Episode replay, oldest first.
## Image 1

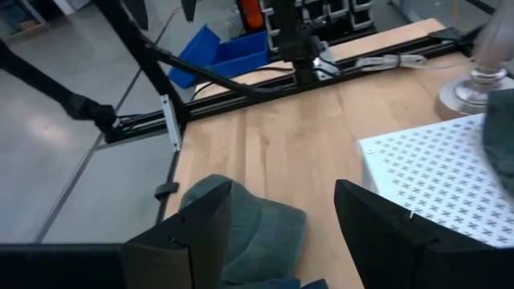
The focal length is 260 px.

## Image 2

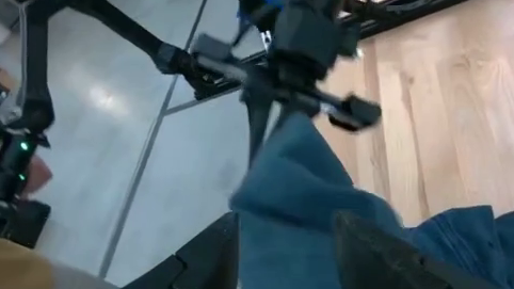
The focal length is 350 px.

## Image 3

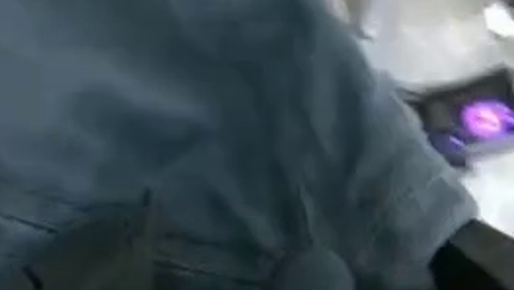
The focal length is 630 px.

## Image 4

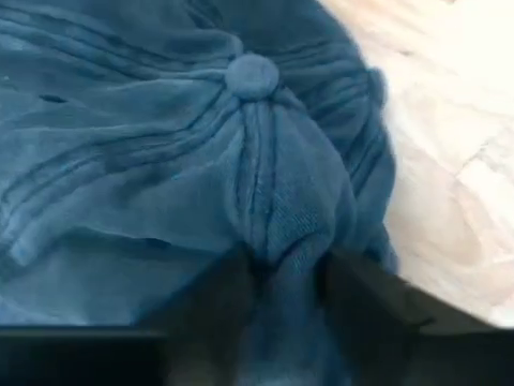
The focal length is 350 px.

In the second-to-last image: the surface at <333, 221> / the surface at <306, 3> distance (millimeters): 34
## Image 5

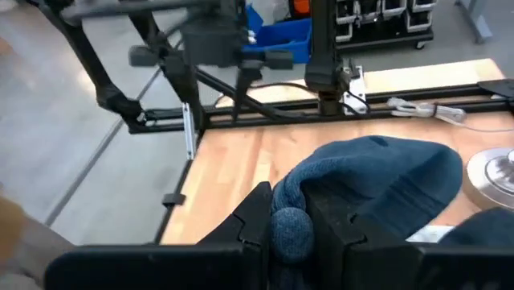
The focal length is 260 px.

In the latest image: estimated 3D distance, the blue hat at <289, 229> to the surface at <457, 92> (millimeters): 683
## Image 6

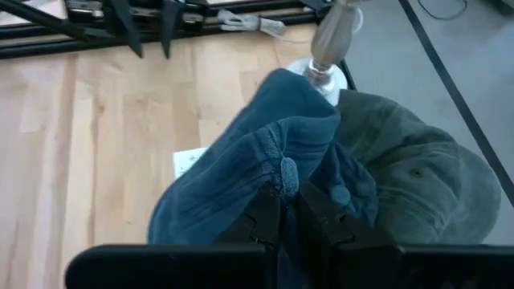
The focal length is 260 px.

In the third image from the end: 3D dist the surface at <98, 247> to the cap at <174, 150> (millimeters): 39
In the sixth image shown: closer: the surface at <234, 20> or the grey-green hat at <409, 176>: grey-green hat at <409, 176>
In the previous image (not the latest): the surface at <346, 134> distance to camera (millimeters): 615
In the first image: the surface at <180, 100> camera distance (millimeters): 716
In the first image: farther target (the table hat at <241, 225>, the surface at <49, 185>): surface at <49, 185>
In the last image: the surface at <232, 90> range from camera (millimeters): 529
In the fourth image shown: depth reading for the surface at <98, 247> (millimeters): 109
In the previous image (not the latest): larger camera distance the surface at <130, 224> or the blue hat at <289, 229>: surface at <130, 224>
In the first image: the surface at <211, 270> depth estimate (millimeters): 75
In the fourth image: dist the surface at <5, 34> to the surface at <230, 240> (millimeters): 113
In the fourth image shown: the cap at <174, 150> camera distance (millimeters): 112
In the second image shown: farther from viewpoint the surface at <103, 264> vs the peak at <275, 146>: surface at <103, 264>
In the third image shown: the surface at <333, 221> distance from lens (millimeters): 92
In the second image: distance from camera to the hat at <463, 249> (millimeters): 359
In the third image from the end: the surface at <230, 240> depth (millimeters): 104
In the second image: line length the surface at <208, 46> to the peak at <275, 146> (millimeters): 122
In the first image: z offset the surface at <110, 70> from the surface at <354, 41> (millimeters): 2647
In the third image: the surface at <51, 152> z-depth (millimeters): 94
